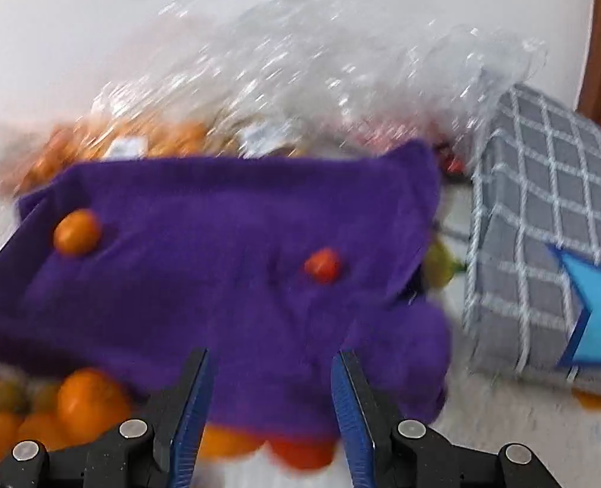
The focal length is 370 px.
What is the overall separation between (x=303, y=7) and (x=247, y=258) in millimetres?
298

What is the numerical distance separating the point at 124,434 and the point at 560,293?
26.9 cm

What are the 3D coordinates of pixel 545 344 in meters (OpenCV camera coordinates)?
(0.154, 0.059, 0.184)

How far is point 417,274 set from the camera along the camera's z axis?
0.707 feet

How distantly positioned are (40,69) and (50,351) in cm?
43.8

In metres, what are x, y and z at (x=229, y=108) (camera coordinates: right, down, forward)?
(-0.074, -0.146, 0.369)

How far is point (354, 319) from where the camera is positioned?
0.724ft

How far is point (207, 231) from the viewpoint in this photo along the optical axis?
11.46 inches

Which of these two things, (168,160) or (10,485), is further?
(168,160)

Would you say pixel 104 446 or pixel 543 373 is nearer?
pixel 104 446

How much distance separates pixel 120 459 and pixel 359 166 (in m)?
0.28

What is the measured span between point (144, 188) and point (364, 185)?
0.20 metres

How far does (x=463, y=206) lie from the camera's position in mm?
317

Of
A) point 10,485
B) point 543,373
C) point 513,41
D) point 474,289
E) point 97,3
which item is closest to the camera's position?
point 10,485

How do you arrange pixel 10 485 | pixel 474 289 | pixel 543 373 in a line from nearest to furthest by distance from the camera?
pixel 10 485 < pixel 543 373 < pixel 474 289

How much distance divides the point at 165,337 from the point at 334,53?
11.93 inches

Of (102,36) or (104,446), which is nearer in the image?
(104,446)

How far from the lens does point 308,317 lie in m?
0.23

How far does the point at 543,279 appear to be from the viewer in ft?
0.73

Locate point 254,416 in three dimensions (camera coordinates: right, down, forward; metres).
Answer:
(-0.022, 0.085, 0.167)

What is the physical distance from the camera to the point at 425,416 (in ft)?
0.54

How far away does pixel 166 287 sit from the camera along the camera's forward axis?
9.79 inches

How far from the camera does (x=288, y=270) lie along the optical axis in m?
0.26
